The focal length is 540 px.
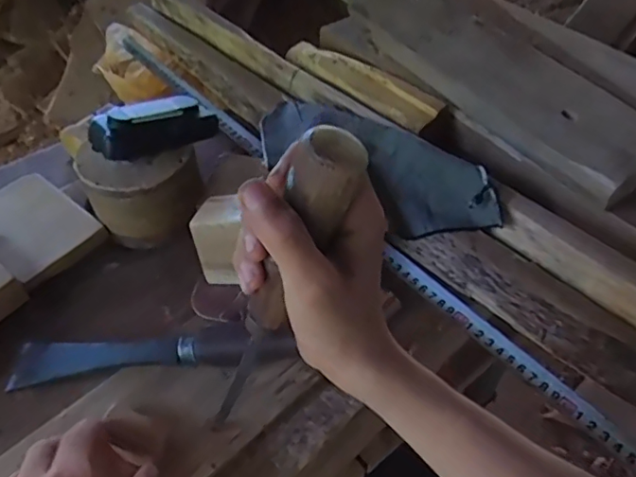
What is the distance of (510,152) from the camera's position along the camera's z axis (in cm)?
52.5

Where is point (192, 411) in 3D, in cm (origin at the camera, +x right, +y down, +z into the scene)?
(-8.6, 11.9, 37.2)

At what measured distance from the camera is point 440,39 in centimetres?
59.0

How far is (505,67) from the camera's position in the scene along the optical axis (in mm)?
557

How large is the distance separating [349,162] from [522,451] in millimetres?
179

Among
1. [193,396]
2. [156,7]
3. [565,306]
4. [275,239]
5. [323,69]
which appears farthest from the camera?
[156,7]

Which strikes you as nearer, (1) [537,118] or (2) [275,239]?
(2) [275,239]

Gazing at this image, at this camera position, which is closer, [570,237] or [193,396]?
[193,396]

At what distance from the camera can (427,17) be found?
613 mm

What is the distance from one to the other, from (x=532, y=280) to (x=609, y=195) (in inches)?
4.09

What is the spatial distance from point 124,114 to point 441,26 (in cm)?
36.8

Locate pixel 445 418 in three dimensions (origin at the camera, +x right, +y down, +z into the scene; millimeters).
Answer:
(63, 89, 266)

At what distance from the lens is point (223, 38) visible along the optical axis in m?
0.670

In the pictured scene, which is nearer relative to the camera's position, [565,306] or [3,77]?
[565,306]

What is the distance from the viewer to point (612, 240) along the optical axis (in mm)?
484

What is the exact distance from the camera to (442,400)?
26.4 cm

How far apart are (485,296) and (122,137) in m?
0.327

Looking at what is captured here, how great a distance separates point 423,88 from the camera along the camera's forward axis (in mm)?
594

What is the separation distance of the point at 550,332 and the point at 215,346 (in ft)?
0.840

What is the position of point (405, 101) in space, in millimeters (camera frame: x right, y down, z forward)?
(91, -142, 564)

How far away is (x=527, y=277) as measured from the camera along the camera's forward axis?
0.437 metres

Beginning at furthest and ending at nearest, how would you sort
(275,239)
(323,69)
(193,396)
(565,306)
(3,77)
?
(3,77) → (323,69) → (565,306) → (193,396) → (275,239)

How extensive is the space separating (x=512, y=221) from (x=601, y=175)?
0.263 ft
